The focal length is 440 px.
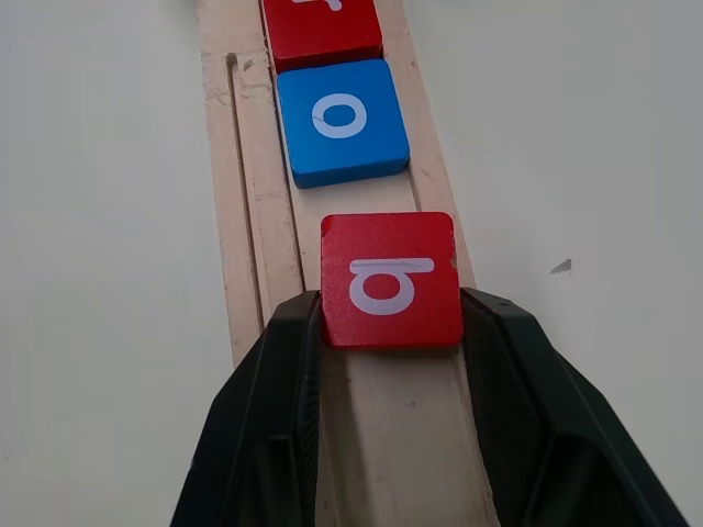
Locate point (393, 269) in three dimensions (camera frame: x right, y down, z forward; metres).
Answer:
(0.010, 0.002, 0.093)

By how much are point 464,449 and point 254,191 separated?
77 mm

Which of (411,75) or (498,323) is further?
(411,75)

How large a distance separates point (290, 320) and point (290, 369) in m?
0.016

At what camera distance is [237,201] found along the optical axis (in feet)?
0.352

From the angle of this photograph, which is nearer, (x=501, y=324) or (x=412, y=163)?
(x=501, y=324)

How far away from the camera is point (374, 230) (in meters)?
0.095

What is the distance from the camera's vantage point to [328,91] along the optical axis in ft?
0.359

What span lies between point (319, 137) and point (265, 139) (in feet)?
0.048

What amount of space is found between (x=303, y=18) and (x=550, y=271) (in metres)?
0.100

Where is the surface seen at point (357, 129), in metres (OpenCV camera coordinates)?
(0.003, -0.033, 0.107)

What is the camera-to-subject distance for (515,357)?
0.227 feet

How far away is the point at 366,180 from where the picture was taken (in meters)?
0.111

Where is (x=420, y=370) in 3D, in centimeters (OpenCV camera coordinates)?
(1.7, 2.5, 9.8)

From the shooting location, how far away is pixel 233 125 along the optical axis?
0.111 metres

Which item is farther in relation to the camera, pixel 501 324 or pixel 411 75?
pixel 411 75

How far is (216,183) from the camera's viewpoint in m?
0.109

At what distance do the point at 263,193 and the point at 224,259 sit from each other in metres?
0.019

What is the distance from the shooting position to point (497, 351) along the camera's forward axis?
7.6cm

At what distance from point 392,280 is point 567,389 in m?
0.039

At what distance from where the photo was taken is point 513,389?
69 mm
